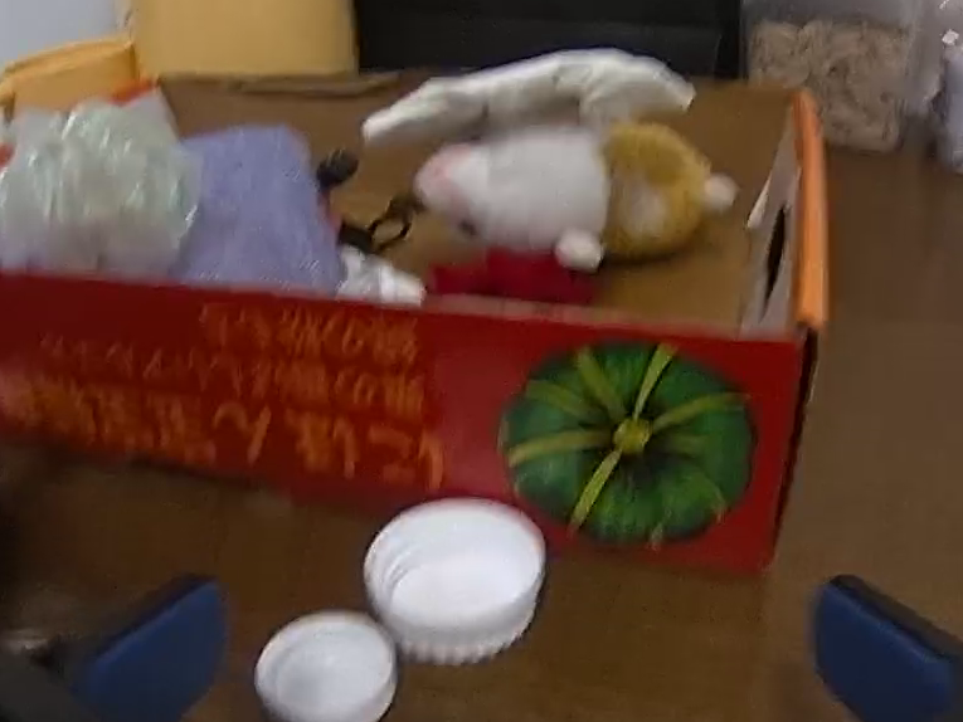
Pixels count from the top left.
The smaller white cap at (329, 667) or the white bottle cap at (455, 576), which one is longer in real life? Answer: The white bottle cap
Move the smaller white cap at (329, 667), not the camera: which way, horizontally, gets it centred in the image? Answer: Right
relative to the cardboard box at (643, 418), is the smaller white cap at (329, 667) left or right in the picture? Answer: Left
On screen, must the smaller white cap at (329, 667) move down or up to reach the cardboard box at (643, 418)? Answer: Up
Quick one: in the image, is the cardboard box at (643, 418) right of the white bottle cap at (455, 576) or left of it? Answer: Right
